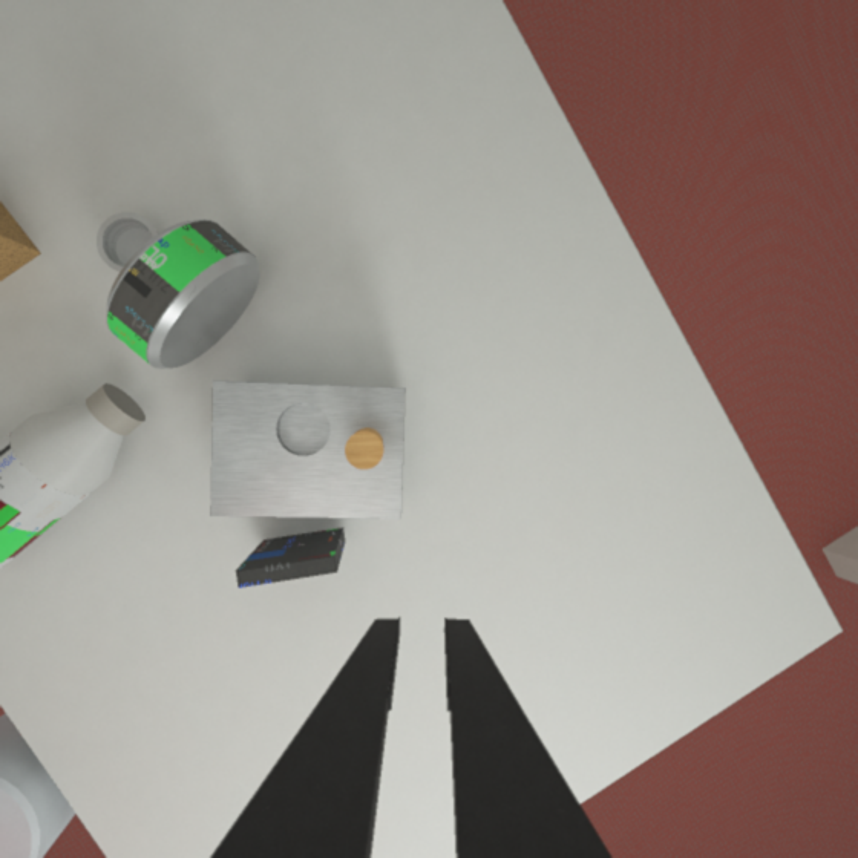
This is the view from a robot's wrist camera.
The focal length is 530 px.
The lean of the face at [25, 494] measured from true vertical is 66 degrees.
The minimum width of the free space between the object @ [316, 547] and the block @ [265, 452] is 2 centimetres.
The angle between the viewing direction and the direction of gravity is 6 degrees.
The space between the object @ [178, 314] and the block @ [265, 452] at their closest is 3 centimetres.
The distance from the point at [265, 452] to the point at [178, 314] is 8 centimetres.
